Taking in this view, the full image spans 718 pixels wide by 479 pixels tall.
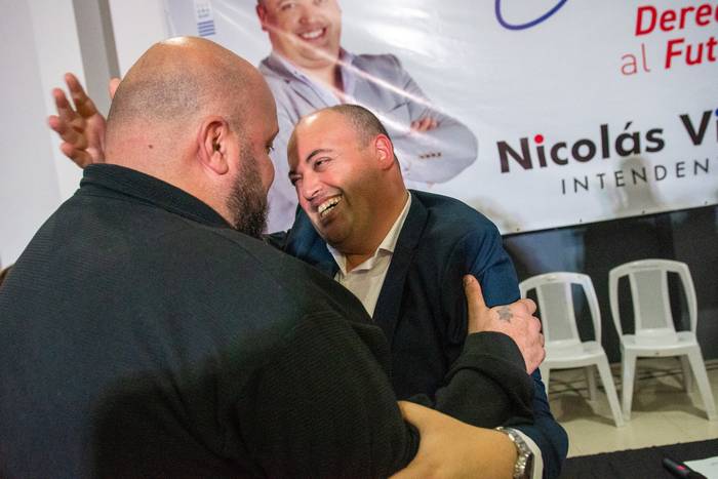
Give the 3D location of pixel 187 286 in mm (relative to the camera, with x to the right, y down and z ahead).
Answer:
(-196, 54, 696)

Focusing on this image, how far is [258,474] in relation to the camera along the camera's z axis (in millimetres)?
755

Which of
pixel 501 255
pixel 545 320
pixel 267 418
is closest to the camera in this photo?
pixel 267 418

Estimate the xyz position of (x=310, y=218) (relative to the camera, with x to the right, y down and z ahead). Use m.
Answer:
(-0.14, -0.06, 1.69)

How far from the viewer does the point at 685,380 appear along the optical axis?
3.96m

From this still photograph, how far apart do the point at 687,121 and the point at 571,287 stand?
1.47m

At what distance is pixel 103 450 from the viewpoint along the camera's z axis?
703mm

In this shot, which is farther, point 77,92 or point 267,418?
point 77,92

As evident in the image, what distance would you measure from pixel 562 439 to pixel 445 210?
58cm

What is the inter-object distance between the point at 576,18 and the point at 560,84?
0.35 metres

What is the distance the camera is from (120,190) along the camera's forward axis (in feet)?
2.64

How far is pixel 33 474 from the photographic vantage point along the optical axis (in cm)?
75

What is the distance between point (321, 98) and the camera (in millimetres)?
3340

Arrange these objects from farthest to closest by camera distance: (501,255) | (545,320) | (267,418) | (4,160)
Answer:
(545,320) > (4,160) > (501,255) > (267,418)

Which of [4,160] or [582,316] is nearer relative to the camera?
[4,160]

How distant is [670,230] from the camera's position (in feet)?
14.0

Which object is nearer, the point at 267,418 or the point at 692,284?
the point at 267,418

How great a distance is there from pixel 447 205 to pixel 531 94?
206cm

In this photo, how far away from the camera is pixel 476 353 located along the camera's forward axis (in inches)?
44.1

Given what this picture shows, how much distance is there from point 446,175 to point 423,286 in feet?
6.90

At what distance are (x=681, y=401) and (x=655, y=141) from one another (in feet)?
5.52

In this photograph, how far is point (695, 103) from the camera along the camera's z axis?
3.36 m

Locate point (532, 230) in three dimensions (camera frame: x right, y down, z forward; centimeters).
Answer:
(97, -5, 340)
